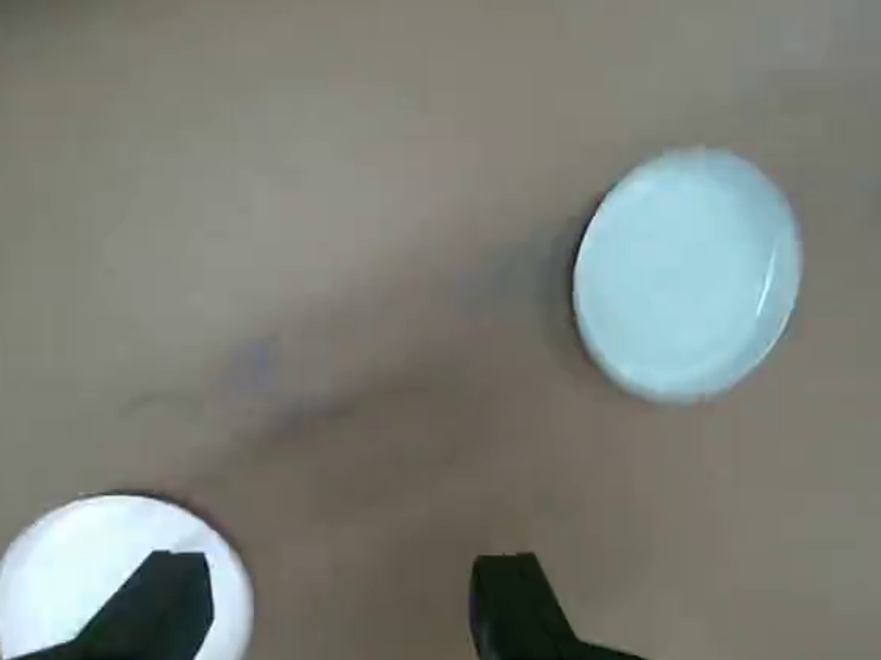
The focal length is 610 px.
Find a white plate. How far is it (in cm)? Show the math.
Pixel: (687, 268)
Endpoints: (629, 391), (744, 161)
Apparent size = √((744 − 629)² + (391 − 161)²) = 257 px
True size ≈ 19.5 cm
Distance from the camera = focal length × true size ÷ apparent size = 610 × 19.5 ÷ 257 = 46.3 cm
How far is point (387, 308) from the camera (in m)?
0.456
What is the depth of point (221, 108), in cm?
42.2
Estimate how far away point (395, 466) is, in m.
0.473
